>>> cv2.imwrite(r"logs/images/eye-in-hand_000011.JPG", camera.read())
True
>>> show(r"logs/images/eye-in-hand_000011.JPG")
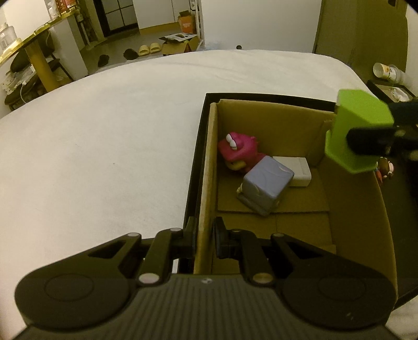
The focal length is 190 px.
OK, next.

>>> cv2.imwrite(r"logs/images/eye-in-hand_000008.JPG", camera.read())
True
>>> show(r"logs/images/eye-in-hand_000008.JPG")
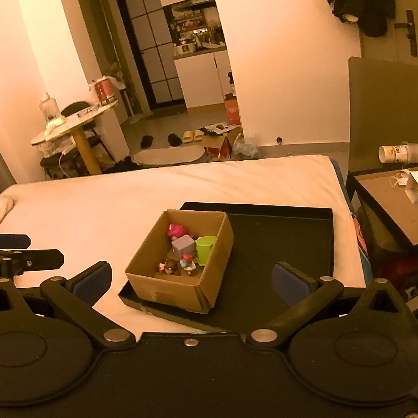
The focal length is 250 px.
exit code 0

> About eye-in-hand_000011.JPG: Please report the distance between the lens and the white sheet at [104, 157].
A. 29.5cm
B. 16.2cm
A
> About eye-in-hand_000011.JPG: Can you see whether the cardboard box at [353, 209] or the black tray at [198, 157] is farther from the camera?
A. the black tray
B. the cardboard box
A
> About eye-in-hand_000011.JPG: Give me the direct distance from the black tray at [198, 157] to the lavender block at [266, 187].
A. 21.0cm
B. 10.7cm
B
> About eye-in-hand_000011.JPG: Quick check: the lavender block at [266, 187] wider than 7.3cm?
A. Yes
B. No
B
